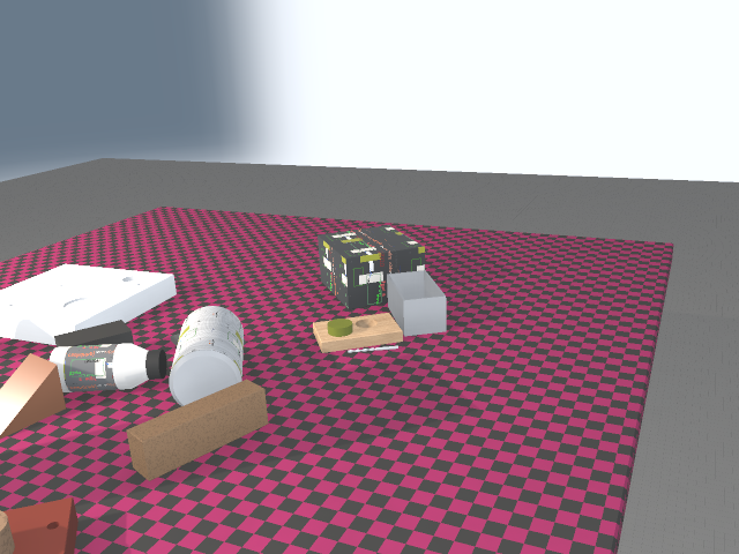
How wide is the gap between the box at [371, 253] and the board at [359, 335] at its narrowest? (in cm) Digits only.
5.6
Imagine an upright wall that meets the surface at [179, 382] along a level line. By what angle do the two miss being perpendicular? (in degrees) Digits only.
90
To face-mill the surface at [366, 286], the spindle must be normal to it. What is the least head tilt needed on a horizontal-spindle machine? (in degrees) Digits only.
0
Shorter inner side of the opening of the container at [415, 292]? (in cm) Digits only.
4.5
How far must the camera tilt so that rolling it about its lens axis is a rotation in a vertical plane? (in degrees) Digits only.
19
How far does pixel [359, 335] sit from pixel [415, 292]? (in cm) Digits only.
13.9
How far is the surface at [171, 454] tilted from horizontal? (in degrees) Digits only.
90
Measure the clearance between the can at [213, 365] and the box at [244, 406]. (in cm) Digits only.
1.0
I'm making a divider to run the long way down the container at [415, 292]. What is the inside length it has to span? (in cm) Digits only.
9.2
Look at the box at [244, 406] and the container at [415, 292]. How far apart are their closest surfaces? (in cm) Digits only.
22.3
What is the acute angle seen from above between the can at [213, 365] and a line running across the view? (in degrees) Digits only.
81
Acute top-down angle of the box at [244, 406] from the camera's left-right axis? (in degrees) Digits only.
44
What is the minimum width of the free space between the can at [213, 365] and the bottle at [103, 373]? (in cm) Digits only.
1.4
